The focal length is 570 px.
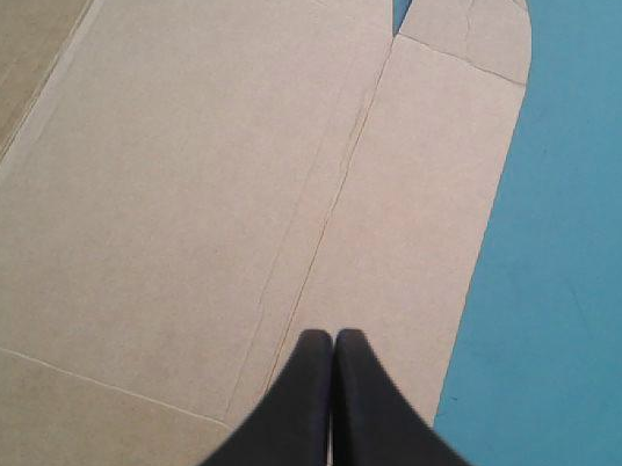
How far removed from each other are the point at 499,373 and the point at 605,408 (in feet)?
0.234

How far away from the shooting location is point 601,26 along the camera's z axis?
1.395 feet

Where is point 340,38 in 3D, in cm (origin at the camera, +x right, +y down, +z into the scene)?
(2.0, -13.2, 38.5)

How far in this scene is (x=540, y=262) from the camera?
0.371 meters

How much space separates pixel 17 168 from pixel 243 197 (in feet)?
0.415

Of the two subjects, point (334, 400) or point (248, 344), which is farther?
point (248, 344)

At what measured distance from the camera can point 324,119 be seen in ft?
1.212

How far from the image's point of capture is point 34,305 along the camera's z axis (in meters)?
0.316

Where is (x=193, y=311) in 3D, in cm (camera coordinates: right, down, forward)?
(-6.7, 4.4, 32.8)

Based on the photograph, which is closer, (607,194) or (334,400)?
(334,400)

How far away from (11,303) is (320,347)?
0.859 ft

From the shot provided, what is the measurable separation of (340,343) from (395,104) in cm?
29.4

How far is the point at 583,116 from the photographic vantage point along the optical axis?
404 mm

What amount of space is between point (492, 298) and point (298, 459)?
1.015 feet

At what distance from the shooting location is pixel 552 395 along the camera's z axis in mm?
352

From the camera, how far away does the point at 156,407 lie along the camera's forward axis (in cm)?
31.3

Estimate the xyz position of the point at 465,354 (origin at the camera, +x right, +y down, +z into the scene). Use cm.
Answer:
(9.4, 7.4, 34.9)

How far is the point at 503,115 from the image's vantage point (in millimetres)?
393

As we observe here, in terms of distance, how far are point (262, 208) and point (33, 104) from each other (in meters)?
0.146

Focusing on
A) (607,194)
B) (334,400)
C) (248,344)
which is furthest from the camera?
(607,194)

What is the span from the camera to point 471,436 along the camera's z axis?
33.7 centimetres

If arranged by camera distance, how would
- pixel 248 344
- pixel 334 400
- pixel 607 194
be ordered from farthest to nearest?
pixel 607 194, pixel 248 344, pixel 334 400
